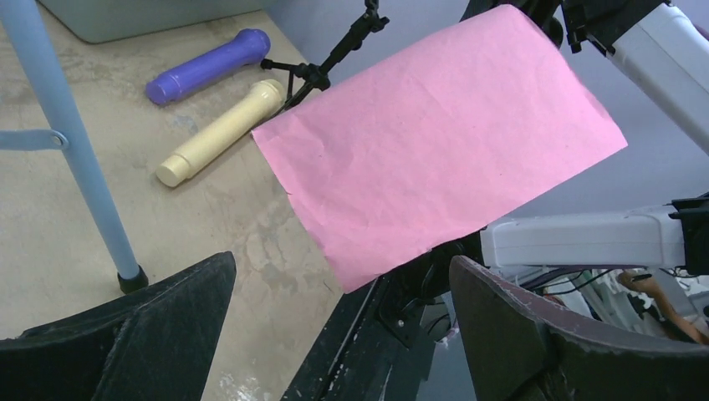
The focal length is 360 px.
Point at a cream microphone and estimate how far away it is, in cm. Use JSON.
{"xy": [264, 99], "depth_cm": 47.6}
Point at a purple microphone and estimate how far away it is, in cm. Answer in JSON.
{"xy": [186, 78], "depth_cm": 41.3}
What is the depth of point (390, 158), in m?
0.201
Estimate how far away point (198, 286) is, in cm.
11.4
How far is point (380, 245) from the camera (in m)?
0.179
